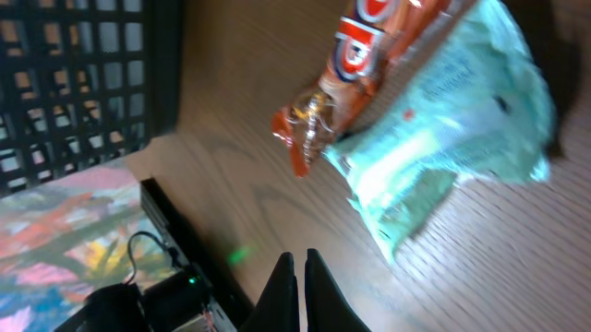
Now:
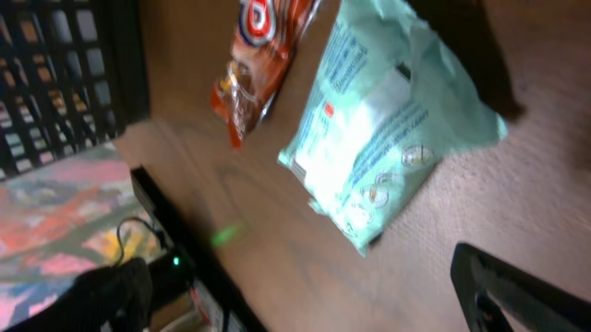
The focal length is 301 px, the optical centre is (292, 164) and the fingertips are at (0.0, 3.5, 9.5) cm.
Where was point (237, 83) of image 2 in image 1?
[318, 114]
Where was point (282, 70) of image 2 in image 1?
[365, 105]
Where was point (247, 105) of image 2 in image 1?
[323, 135]
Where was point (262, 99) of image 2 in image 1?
[339, 130]
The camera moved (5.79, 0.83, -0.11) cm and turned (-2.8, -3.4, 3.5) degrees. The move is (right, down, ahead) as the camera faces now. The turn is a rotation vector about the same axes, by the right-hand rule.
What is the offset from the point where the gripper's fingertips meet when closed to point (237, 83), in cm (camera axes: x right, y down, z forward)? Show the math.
In image 1: (318, 114)
Lens distortion: small
Corrected for the turn = (318, 114) rotated by (2.8, 3.4, -3.5) degrees = (333, 96)
Parallax in x = 333 − 237 = 96 px
Pixels from centre = 333 − 292 = 41 px
Depth = (focal length × move right − pixels from centre × move ahead) ÷ parallax = (301 × 5.79 − 41 × (-0.11)) ÷ 96 = (1742.79 − (-4.51)) ÷ 96 = 1747.3 ÷ 96 = 18.2 cm
Right of the camera = (x − centre x) × depth ÷ focal length = (237 − 292) × 18.2 ÷ 301 = -3.3 cm
Down from the camera = (y − centre y) × depth ÷ focal length = (83 − 164) × 18.2 ÷ 301 = -4.9 cm
Offset = (right, down, depth) − fingertips = (-3.3, -4.9, 18.2) − (0.0, 3.5, 9.5) = (-3.3, -8.4, 8.7) cm
If I closed now, would that point be between the fingertips? no
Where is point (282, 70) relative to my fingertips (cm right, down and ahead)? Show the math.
In image 1: (365, 105)
Lens distortion: small
Corrected for the turn = (365, 105) rotated by (2.8, 3.4, -3.5) degrees = (381, 83)
Parallax in x = 381 − 282 = 99 px
Pixels from centre = 381 − 292 = 89 px
Depth = (focal length × move right − pixels from centre × move ahead) ÷ parallax = (301 × 5.79 − 89 × (-0.11)) ÷ 99 = (1742.79 − (-9.79)) ÷ 99 = 1752.58 ÷ 99 = 17.7 cm
Right of the camera = (x − centre x) × depth ÷ focal length = (282 − 292) × 17.7 ÷ 301 = -0.6 cm
Down from the camera = (y − centre y) × depth ÷ focal length = (70 − 164) × 17.7 ÷ 301 = -5.5 cm
Offset = (right, down, depth) − fingertips = (-0.6, -5.5, 17.7) − (0.0, 3.5, 9.5) = (-0.6, -9.0, 8.2) cm
If I closed now, would that point be between the fingertips? no
